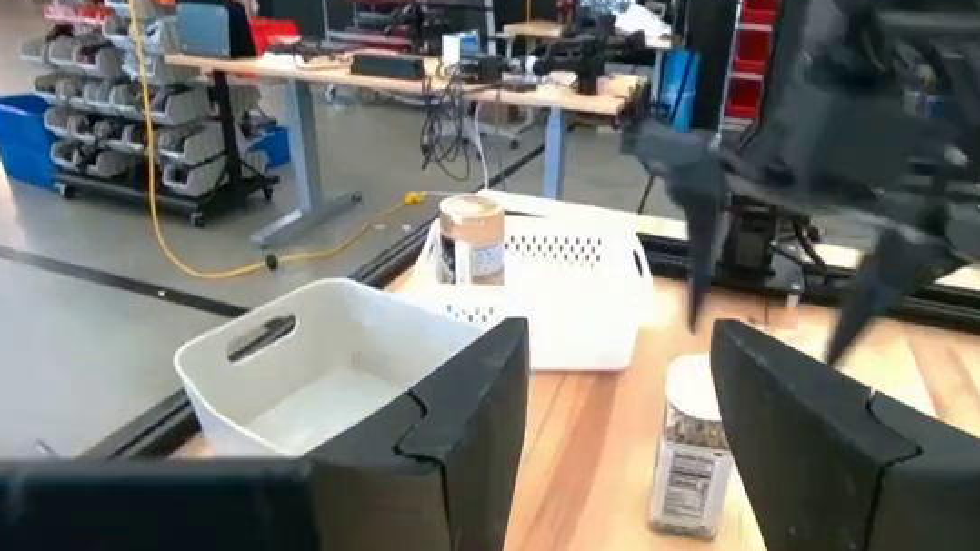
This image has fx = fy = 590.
TCP lateral offset to the white bin at column 280, row 397 (inches; positive means right):
-9
forward distance from the fingertips along the gripper's pointing direction to the white bin at column 280, row 397 (inches):
11
the white perforated basket at column 595, row 320 depth along approach from fingertips (inches):
13
